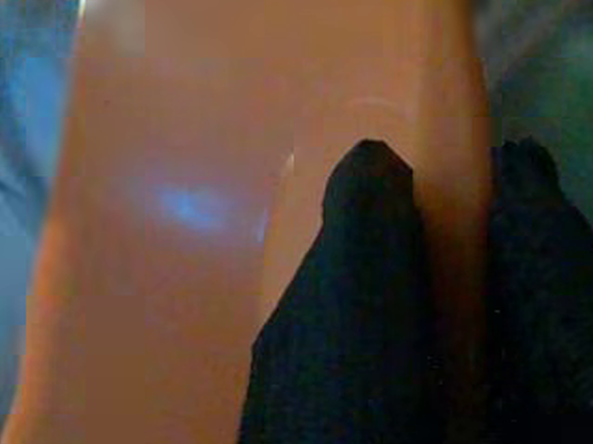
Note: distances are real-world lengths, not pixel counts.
The vector from the point at (264, 404) to the point at (506, 296) has a length of 2.5 cm.
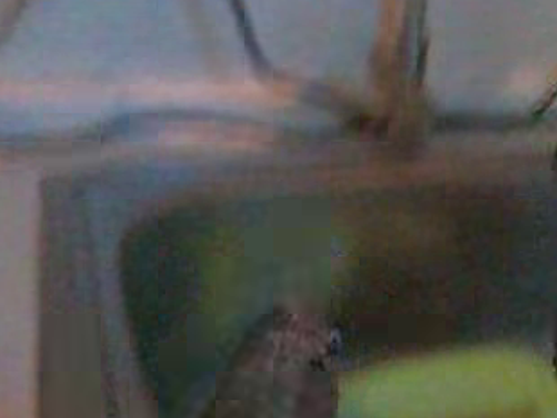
The vector from the point at (67, 239) to the point at (53, 92) has a length of 17.3 cm.
